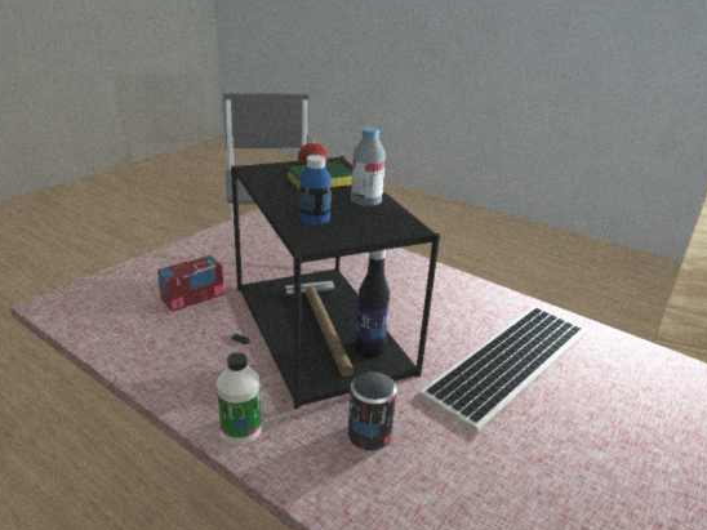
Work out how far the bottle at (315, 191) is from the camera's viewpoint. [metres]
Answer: 0.95 m
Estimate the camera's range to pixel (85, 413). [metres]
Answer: 2.07 m
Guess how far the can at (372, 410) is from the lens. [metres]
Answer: 0.90 m
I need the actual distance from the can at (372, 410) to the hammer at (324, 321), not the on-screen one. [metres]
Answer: 0.33 m
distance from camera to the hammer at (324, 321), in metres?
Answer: 1.20 m
